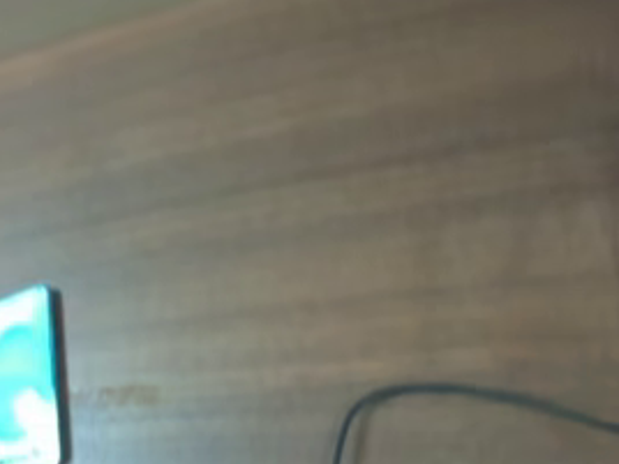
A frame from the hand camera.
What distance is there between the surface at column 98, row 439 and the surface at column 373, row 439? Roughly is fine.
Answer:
around 187 millimetres
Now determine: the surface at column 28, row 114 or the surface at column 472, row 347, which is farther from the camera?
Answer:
the surface at column 28, row 114
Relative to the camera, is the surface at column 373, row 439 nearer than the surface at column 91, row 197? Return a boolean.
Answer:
true
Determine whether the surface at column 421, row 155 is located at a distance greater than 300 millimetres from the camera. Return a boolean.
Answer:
true
